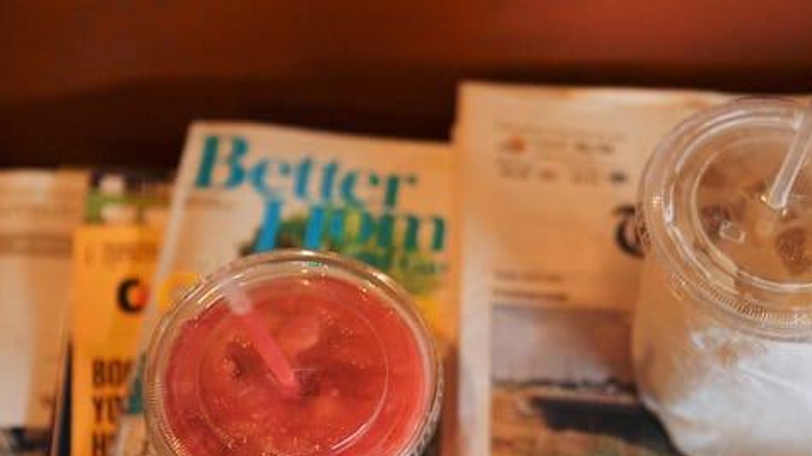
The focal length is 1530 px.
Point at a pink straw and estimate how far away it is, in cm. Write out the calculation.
Position in the image: (262, 339)
Endpoints: (224, 280), (296, 397)
Size in pixels = sqrt((296 - 224)^2 + (397 - 280)^2) = 137 px
Physical size: about 4.6 cm
Depth = focal length * physical size / size in pixels = 1530 * 4.6 / 137 = 51.4 cm
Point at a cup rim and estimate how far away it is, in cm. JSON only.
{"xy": [713, 279], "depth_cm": 51.6}
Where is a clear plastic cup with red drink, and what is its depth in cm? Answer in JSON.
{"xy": [310, 431], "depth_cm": 51.1}
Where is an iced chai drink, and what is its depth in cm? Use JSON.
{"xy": [763, 287], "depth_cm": 51.4}
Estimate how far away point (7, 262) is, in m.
0.638
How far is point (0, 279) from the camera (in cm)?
63.5
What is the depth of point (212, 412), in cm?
51.4
